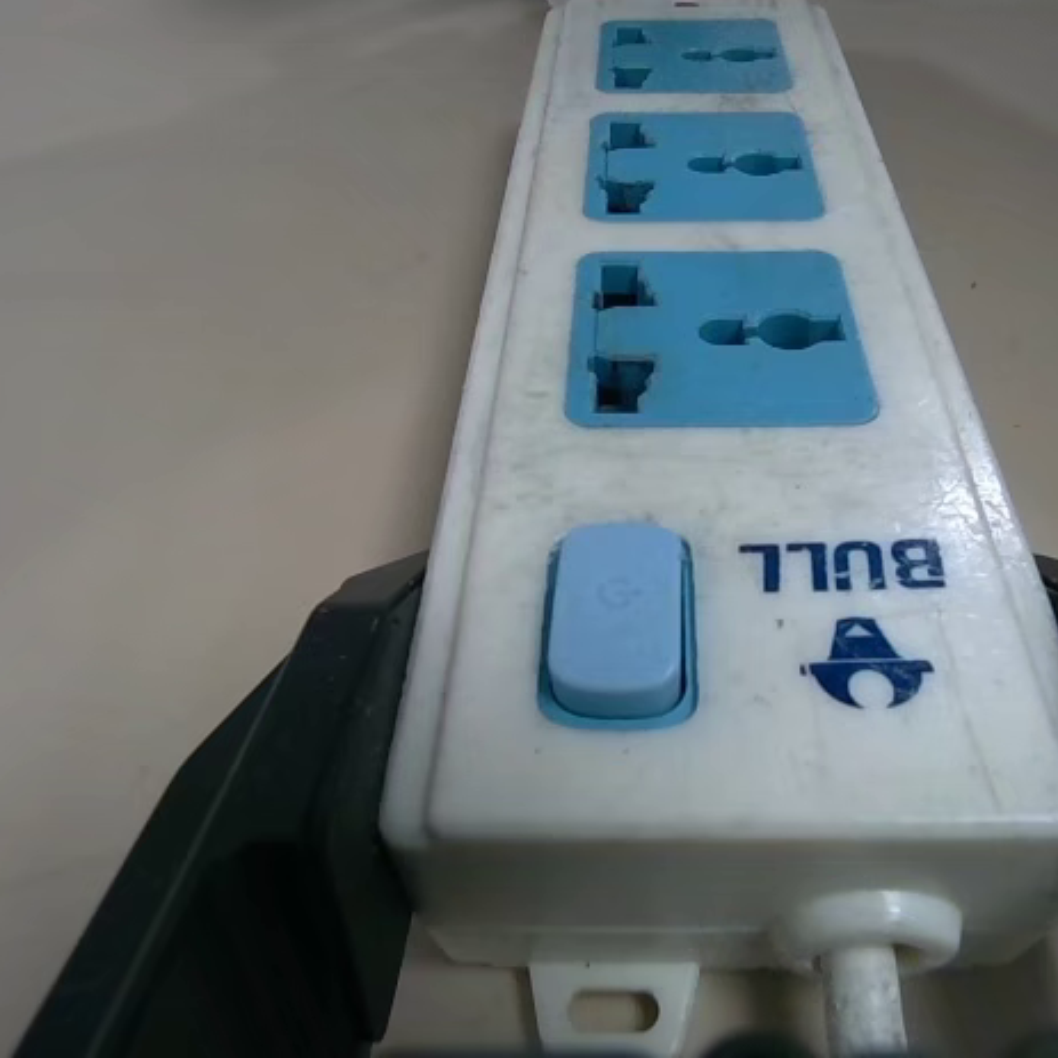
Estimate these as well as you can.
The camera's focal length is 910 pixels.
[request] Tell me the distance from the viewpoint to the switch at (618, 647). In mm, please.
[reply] 71 mm
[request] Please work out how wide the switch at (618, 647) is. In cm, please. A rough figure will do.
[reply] 1 cm
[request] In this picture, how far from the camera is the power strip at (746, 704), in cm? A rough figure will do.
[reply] 7 cm
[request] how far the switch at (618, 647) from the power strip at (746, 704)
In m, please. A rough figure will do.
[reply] 0.01 m
